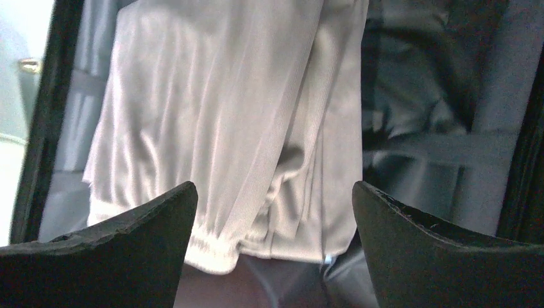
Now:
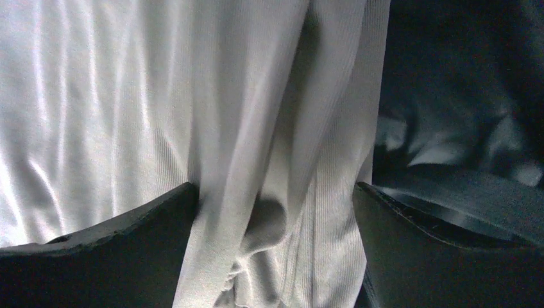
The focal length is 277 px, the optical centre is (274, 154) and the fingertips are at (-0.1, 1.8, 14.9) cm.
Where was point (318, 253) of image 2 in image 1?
[326, 186]
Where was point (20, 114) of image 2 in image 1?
[140, 103]
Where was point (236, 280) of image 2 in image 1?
[270, 207]
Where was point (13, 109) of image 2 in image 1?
[136, 100]
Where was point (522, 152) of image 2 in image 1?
[452, 119]
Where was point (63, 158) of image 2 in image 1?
[162, 130]
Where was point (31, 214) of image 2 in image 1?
[137, 166]
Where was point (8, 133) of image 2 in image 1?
[132, 114]
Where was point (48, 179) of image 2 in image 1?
[151, 144]
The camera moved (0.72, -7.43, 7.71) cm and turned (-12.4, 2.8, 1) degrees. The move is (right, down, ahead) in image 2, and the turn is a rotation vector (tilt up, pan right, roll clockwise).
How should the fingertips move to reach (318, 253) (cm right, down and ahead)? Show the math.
In image 1: (326, 186)
Lens distortion: small
Corrected for the turn = (326, 186) rotated by (12.4, -2.8, -1) degrees = (312, 125)
Shift in y = 125 - 253 = -128 px
Pixels from centre = 125 - 154 = -29 px
Depth = (focal length * move down - pixels from centre * move ahead) / shift = (277 * (-7.43) - (-29) * 7.71) / (-128) = (-2058.11 - (-223.59)) / (-128) = -1834.52 / (-128) = 14.3 cm
Right of the camera = (x - centre x) * depth / focal length = (318 - 274) * 14.3 / 277 = 2.3 cm
Down from the camera = (y - centre y) * depth / focal length = (253 - 154) * 14.3 / 277 = 5.1 cm
From the fingertips = (right, down, depth) - fingertips = (2.3, 5.1, 14.3) - (-0.1, 1.8, 14.9) = (2.4, 3.3, -0.6) cm
If I closed now, would that point be between the fingertips? maybe
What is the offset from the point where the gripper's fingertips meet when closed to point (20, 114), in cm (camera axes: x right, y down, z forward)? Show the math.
In image 1: (140, 103)
Lens distortion: small
Corrected for the turn = (140, 103) rotated by (12.4, -2.8, -1) degrees = (112, 38)
Shift in x = 112 - 20 = 92 px
Pixels from centre = 112 - 274 = -162 px
Depth = (focal length * move right - pixels from centre * move ahead) / shift = (277 * 0.72 - (-162) * 7.71) / 92 = (199.44 - (-1249.02)) / 92 = 1448.46 / 92 = 15.7 cm
Right of the camera ~ -14.6 cm
Down from the camera ~ -2.3 cm
From the fingertips = (right, down, depth) - fingertips = (-14.6, -2.3, 15.7) - (-0.1, 1.8, 14.9) = (-14.5, -4.1, 0.8) cm
If I closed now, would that point be between the fingertips? no
